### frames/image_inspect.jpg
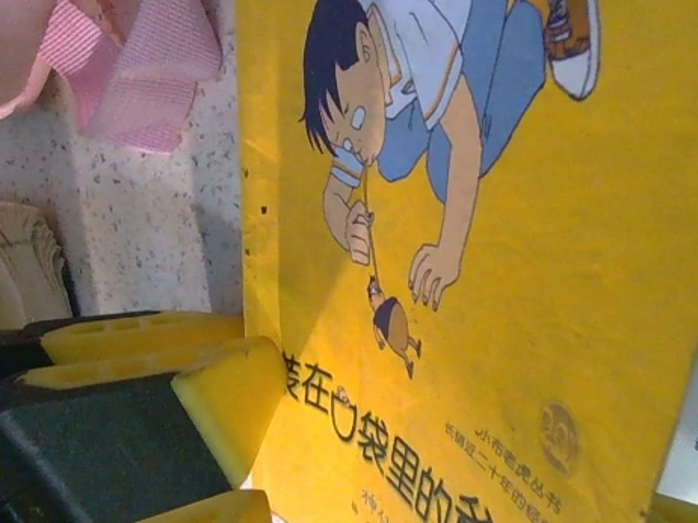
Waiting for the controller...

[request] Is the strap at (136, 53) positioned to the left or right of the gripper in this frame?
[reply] left
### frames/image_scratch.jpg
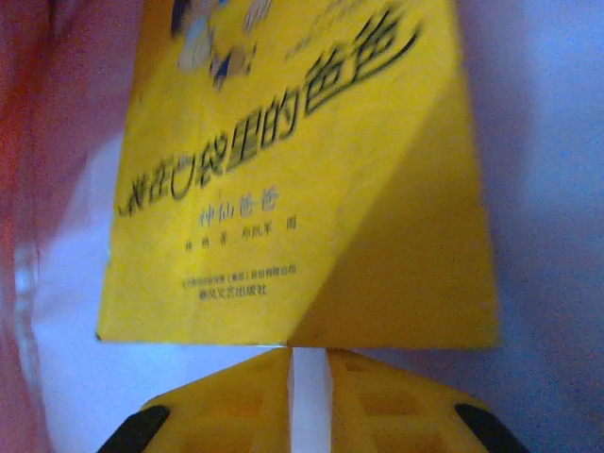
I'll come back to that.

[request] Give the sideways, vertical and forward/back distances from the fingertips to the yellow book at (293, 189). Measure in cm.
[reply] left 0.4 cm; up 3.9 cm; forward 2.3 cm
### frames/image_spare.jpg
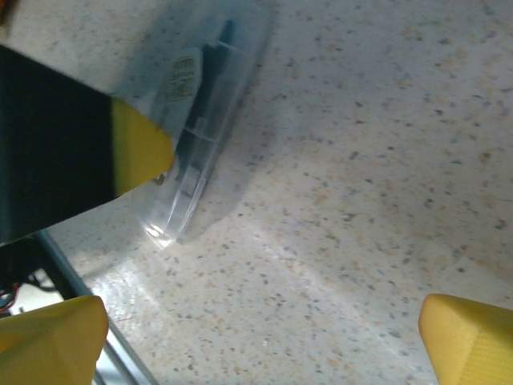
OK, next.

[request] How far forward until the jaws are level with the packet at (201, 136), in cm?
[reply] ~9.9 cm
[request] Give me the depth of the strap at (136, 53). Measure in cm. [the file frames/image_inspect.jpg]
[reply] ~15.6 cm
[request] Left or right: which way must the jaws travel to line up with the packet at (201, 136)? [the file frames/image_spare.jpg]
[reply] left
